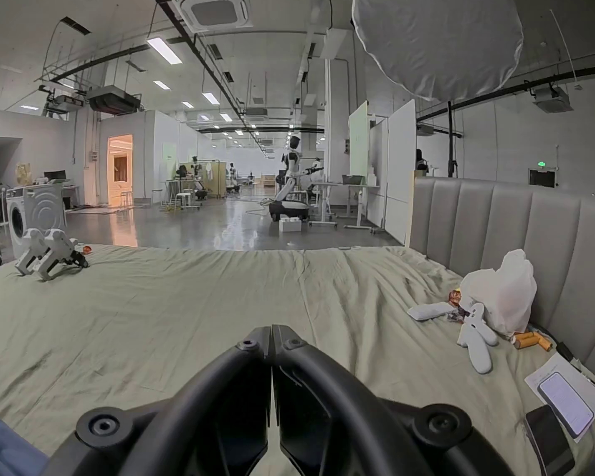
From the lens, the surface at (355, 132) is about 4.04 metres away.
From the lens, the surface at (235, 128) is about 6.60 metres away.
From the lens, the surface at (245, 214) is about 4.87 metres away.
